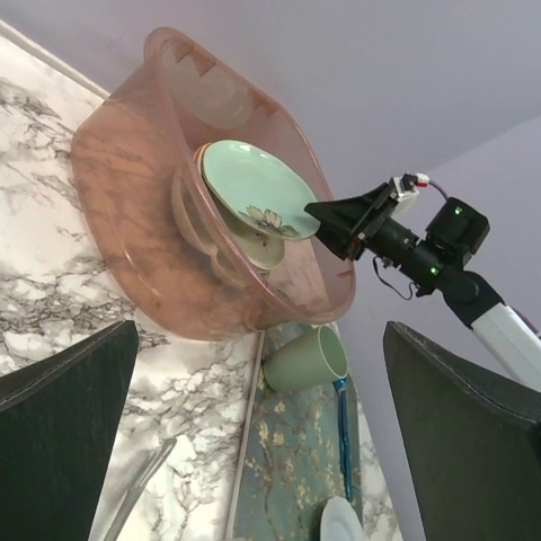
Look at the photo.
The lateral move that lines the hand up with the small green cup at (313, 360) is 5 centimetres to the right.
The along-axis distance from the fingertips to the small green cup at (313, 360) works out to 21 centimetres.
